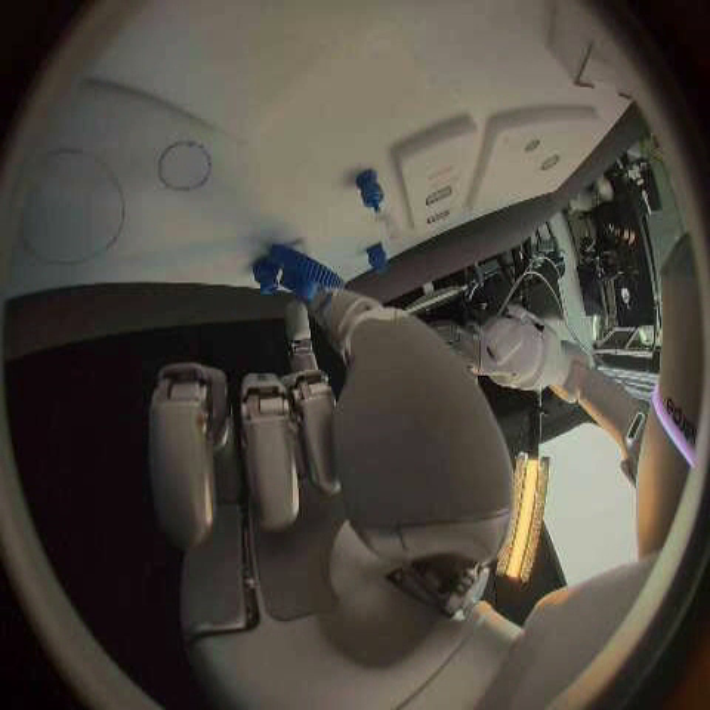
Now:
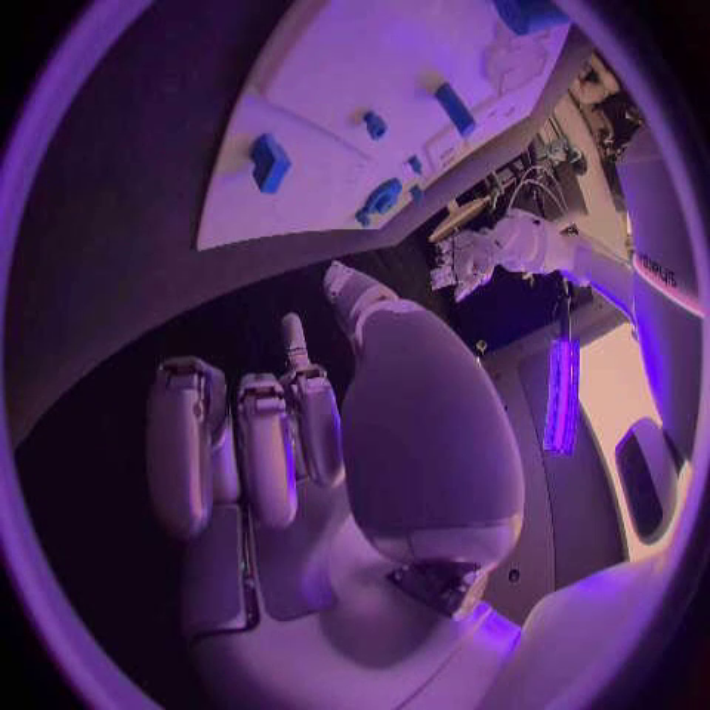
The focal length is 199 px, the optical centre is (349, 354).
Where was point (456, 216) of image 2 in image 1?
[427, 299]
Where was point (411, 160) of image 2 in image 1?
[363, 177]
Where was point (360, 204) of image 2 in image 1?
[256, 250]
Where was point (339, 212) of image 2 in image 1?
[208, 256]
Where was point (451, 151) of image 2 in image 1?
[447, 195]
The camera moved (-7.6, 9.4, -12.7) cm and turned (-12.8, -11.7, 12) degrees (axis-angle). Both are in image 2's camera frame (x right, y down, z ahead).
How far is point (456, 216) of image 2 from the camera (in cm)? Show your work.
In image 1: (427, 299)
Lens distortion: too large to triangulate
Depth by eye: about 137.1 cm
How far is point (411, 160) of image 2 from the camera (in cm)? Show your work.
In image 1: (363, 177)
Lens distortion: too large to triangulate
Depth by eye: about 21.0 cm
